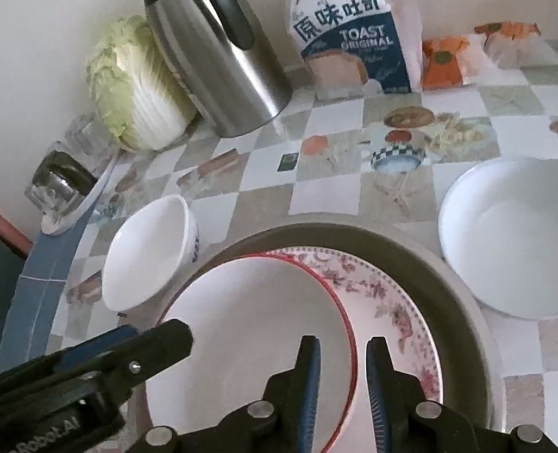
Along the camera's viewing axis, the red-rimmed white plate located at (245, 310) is 0.169 m out.
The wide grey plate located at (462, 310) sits 0.142 m from the camera.
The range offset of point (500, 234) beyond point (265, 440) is 0.116 m.
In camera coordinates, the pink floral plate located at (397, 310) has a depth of 0.168 m.
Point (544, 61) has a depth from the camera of 0.273 m.
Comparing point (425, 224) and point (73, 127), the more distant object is point (73, 127).
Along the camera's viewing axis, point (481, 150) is 0.257 m out.
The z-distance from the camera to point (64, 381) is 0.083 m.
